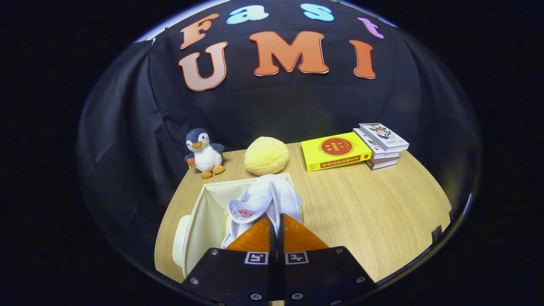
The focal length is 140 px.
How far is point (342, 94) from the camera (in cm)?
57.9
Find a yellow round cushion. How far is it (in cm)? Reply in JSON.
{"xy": [266, 155], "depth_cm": 45.2}
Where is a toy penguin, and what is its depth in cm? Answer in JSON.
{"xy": [204, 152], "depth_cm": 49.9}
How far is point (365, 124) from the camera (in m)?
0.588
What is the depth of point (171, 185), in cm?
72.7
